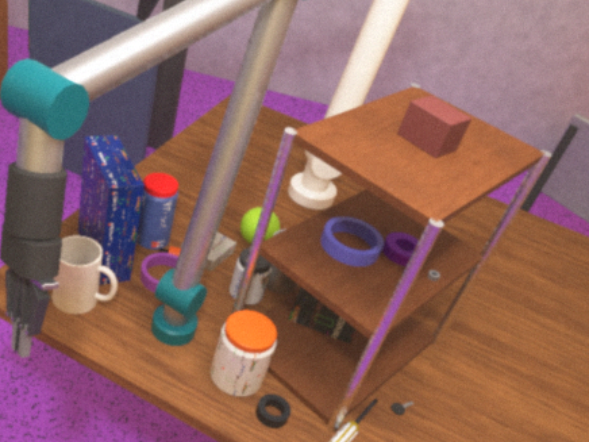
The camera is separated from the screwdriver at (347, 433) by 103 cm.
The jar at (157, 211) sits 123 cm from the camera.
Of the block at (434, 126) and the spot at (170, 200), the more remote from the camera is the spot at (170, 200).
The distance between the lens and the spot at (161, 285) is 106 cm.
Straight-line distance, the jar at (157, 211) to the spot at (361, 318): 47 cm.
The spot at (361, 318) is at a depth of 96 cm.
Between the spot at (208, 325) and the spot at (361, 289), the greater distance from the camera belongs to the spot at (208, 325).
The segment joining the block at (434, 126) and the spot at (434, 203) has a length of 14 cm.
